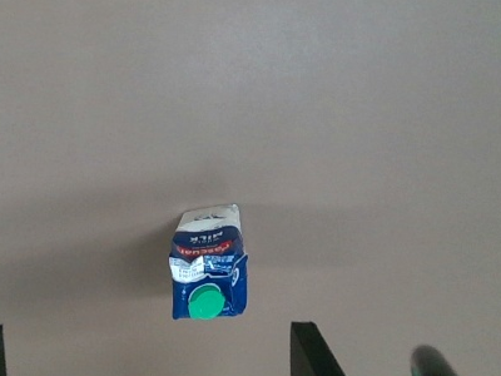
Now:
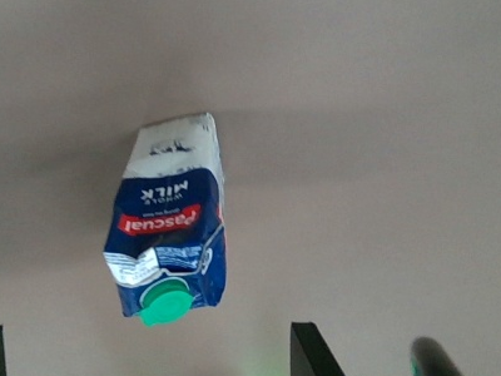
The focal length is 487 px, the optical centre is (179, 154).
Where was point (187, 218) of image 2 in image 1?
[223, 248]
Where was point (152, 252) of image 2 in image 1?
[201, 259]
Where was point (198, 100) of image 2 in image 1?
[226, 195]
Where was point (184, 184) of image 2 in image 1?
[220, 233]
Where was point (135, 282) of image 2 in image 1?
[188, 280]
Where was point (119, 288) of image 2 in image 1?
[175, 287]
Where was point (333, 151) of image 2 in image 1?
[326, 241]
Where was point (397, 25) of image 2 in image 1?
[367, 151]
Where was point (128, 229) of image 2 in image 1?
[182, 253]
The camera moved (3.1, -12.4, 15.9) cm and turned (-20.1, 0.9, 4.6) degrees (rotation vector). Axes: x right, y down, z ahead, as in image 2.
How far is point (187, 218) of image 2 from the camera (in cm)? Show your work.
Same point in image 1: (223, 248)
Lens distortion: small
With the camera's turn undone = (223, 248) rotated by (20.1, -0.9, -4.6) degrees = (216, 72)
Parallax in y = 72 - 218 = -146 px
Pixels from centre = 72 - 154 = -82 px
Depth = (focal length * move down - pixels from centre * move ahead) / parallax = (487 * (-12.4) - (-82) * 15.9) / (-146) = (-6038.8 - (-1303.8)) / (-146) = -4735 / (-146) = 32.4 cm
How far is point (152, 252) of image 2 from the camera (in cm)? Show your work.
Same point in image 1: (201, 259)
Lens distortion: small
With the camera's turn undone = (201, 259) rotated by (20.1, -0.9, -4.6) degrees = (194, 85)
Parallax in y = 85 - 252 = -167 px
Pixels from centre = 85 - 154 = -69 px
Depth = (focal length * move down - pixels from centre * move ahead) / parallax = (487 * (-12.4) - (-69) * 15.9) / (-167) = (-6038.8 - (-1097.1)) / (-167) = -4941.7 / (-167) = 29.6 cm
